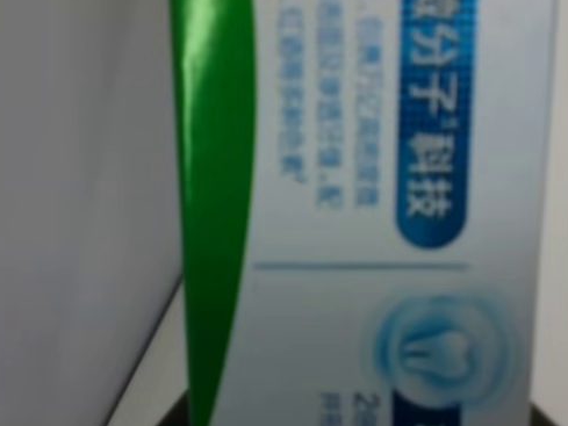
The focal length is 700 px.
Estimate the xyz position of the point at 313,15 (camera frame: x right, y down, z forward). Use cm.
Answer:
(0.3, -1.8, 6.4)

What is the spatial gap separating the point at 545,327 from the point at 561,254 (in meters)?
0.030

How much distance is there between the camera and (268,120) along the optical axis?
0.065 metres

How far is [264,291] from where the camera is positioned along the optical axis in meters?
0.068

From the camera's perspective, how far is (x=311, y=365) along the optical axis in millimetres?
69

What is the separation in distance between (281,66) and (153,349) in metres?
0.292

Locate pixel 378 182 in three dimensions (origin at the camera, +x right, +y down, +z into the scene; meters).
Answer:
(0.009, -0.003, 0.066)

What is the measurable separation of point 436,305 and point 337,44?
26 millimetres

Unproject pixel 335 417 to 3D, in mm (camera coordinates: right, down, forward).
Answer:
(5, 20, 69)

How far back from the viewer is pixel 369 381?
69mm

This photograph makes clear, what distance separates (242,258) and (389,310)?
15 mm

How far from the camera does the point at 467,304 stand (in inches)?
2.65

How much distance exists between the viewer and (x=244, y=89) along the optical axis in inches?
2.57

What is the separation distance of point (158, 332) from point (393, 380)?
0.932 ft

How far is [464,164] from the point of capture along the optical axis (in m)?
0.065

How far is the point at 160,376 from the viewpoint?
33.5 centimetres

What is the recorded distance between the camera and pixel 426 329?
0.068 meters

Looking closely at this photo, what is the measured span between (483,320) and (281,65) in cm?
3.1
